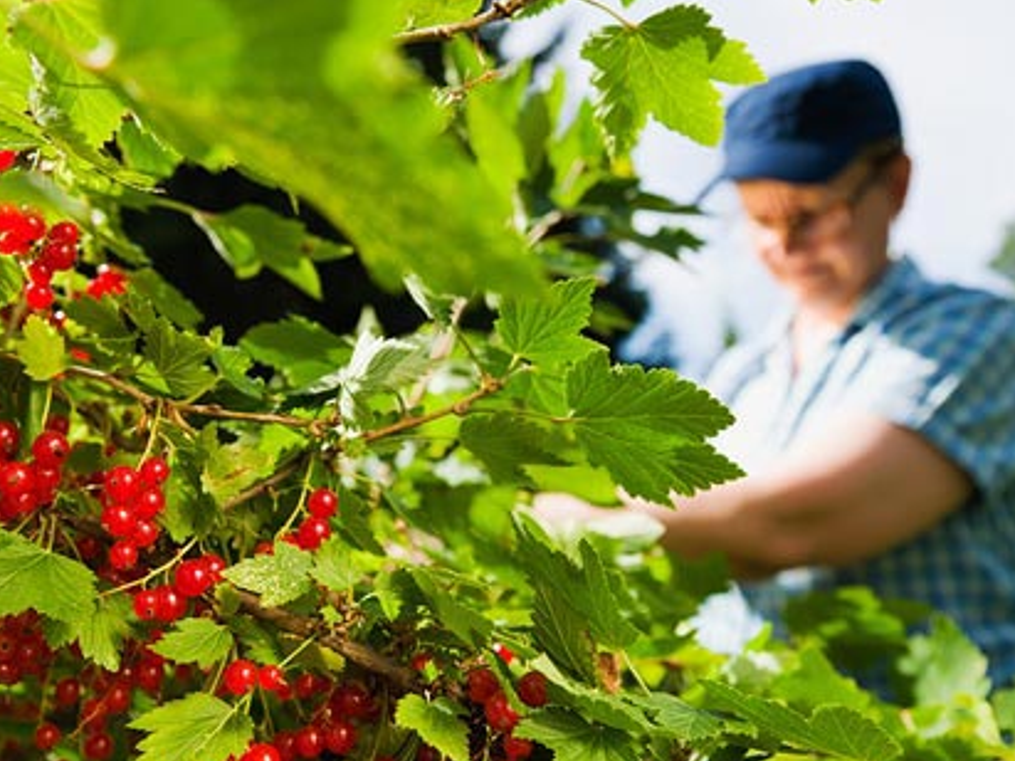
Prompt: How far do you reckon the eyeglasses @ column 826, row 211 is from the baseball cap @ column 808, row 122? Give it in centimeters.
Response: 11

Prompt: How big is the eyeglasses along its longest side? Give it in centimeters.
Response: 17

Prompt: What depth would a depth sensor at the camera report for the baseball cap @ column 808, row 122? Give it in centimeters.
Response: 161

